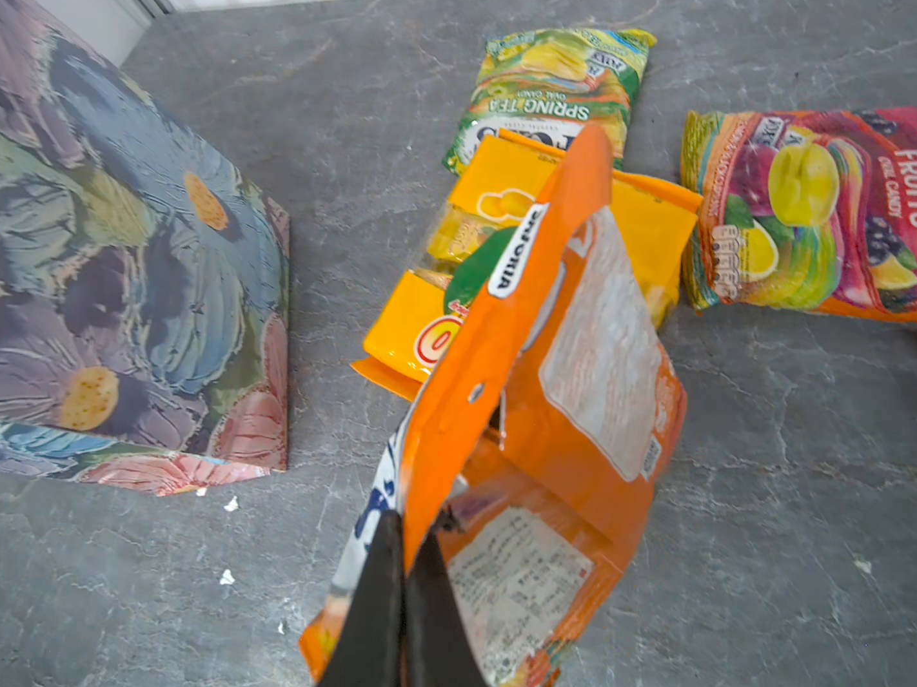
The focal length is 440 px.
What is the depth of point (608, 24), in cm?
37.8
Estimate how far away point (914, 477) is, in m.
0.20
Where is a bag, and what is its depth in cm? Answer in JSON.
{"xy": [852, 211], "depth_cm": 22.6}
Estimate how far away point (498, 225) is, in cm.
25.8
